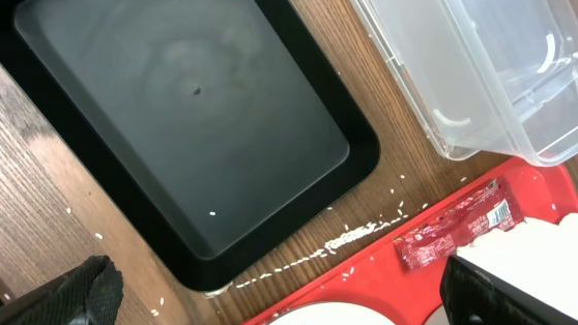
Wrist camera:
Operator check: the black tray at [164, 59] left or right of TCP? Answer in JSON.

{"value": "left"}

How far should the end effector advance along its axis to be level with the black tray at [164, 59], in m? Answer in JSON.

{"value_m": 0.210}

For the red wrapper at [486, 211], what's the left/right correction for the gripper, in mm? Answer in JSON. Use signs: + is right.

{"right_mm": 196}

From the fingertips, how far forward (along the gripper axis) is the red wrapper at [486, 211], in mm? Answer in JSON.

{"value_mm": 193}

